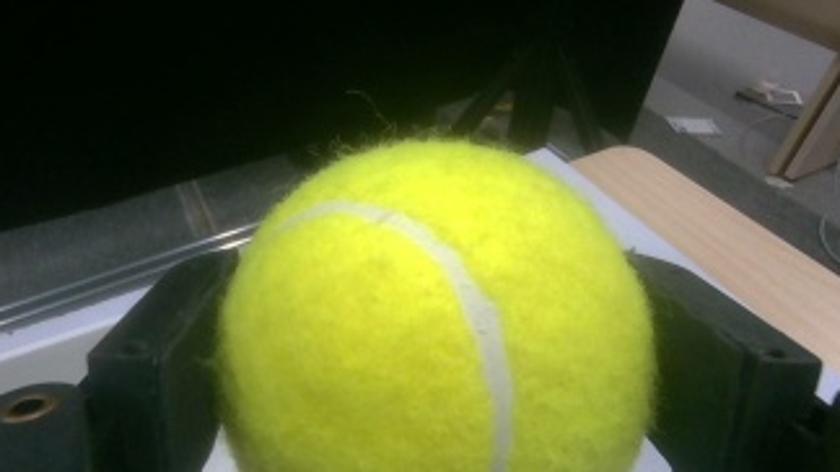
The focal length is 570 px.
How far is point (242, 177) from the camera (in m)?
1.45
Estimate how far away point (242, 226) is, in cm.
132.5
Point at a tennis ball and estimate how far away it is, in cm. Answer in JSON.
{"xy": [436, 356], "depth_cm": 6.7}
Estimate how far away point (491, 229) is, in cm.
7.2
